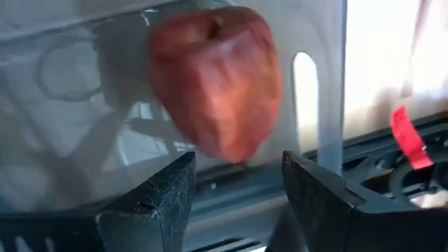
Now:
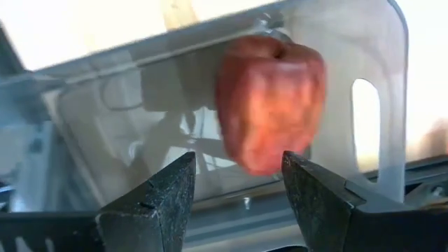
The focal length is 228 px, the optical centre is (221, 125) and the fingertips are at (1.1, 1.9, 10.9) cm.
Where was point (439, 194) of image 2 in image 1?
[382, 166]
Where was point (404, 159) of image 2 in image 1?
[342, 138]
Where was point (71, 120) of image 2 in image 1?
out of view
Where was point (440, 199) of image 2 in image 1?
[382, 171]
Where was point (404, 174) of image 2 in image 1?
[342, 152]
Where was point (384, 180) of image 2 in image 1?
[323, 159]
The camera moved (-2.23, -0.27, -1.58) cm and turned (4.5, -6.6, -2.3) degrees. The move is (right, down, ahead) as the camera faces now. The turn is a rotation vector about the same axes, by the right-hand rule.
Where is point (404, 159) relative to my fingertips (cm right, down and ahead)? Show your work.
Match in image 1: (342, 138)
Lens distortion: too large to triangulate
Depth by eye ≈ 18.3 cm
Right of the camera ≈ 14.9 cm
Down from the camera ≈ 2.9 cm
Offset = (right, down, depth) − fingertips = (14.9, 2.9, 18.3) − (1.1, 1.9, 10.9) = (13.8, 1.0, 7.4) cm
If I closed now, would that point be between the fingertips? no
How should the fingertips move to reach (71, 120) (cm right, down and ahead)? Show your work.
Match in image 1: out of view, so can't triangulate
Depth by eye ≈ 16.5 cm
Right of the camera ≈ -11.0 cm
Down from the camera ≈ -0.3 cm
Offset = (right, down, depth) − fingertips = (-11.0, -0.3, 16.5) − (1.1, 1.9, 10.9) = (-12.1, -2.2, 5.6) cm
If I closed now, would that point be between the fingertips? no
